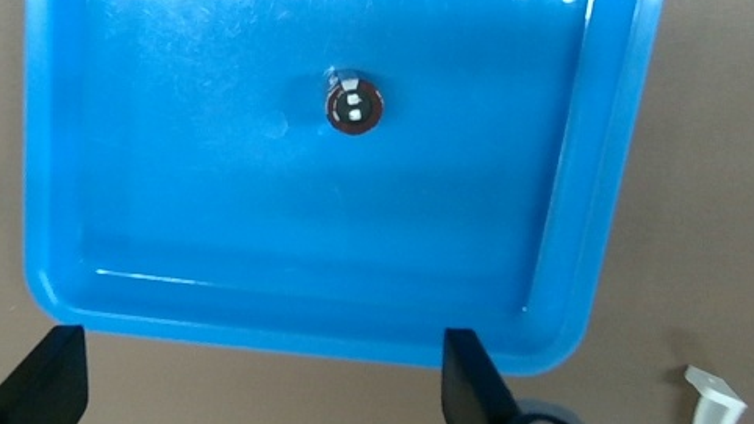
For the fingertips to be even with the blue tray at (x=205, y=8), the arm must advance 19.2 cm.
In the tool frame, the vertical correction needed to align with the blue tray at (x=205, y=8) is 11.7 cm up.
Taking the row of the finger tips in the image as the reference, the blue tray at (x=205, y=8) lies above it.
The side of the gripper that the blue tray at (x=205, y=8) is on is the left.
